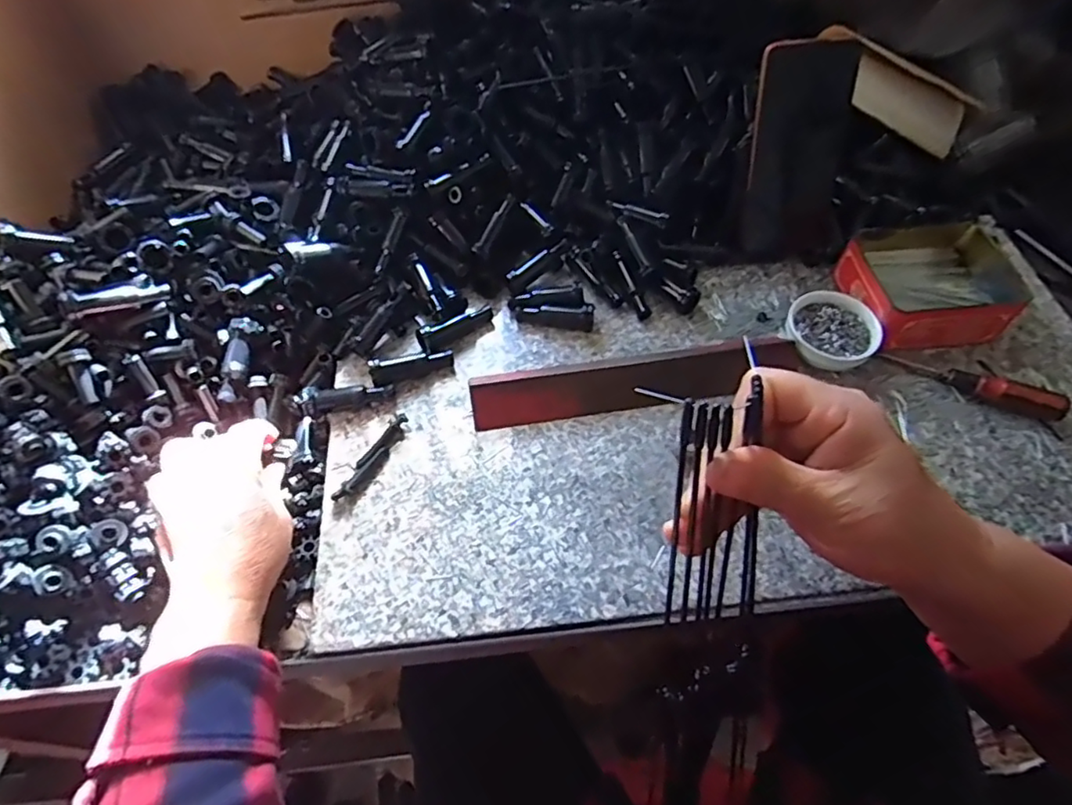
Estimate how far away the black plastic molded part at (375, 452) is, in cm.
44.2
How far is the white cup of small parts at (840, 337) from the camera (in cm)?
50.2
